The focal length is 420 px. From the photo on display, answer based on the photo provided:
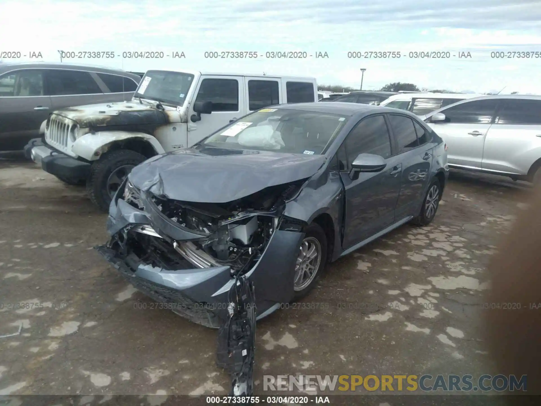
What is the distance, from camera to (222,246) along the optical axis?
308 centimetres

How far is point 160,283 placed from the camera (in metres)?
2.89

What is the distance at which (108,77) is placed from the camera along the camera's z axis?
8.23 m

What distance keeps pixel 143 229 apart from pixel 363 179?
206 cm

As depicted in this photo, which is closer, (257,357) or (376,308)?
(257,357)

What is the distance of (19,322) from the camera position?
3.22 m

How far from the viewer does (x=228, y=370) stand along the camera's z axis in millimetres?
2691

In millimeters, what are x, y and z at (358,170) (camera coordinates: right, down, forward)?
(811, -294, 3863)

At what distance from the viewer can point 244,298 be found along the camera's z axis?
2.78 metres

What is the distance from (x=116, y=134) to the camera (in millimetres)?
5406

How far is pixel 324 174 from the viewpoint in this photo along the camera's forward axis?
3635 millimetres

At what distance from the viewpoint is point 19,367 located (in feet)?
9.06

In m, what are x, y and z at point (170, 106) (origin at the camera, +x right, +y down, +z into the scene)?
(-1.49, -1.42, 6.23)

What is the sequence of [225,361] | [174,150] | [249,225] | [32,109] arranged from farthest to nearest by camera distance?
[32,109] → [174,150] → [249,225] → [225,361]

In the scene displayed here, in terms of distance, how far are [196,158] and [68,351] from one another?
1828mm

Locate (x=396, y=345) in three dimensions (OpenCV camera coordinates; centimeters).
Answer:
(95, 108, 319)

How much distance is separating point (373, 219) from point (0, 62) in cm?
856

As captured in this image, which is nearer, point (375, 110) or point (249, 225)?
point (249, 225)

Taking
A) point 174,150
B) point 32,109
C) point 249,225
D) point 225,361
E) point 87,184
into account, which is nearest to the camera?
point 225,361

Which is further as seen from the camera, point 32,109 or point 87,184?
point 32,109

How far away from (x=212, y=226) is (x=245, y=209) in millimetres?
285

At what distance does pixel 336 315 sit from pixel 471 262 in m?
2.14

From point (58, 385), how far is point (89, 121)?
358 cm
